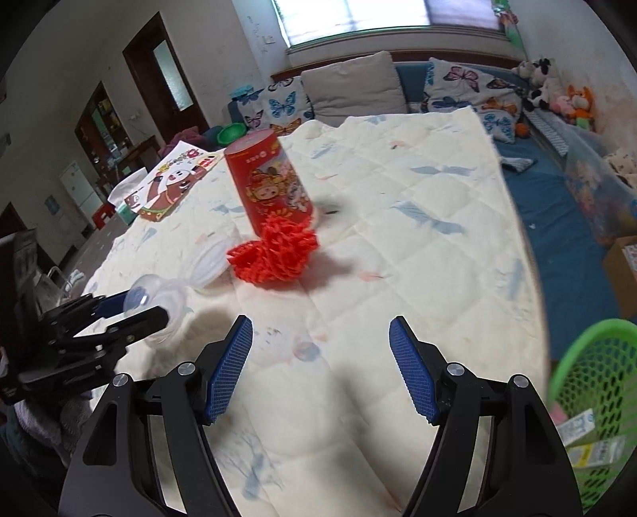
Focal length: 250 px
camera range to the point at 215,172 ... 519 mm
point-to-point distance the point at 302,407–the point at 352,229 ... 181 mm
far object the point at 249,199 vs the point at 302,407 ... the point at 249,199
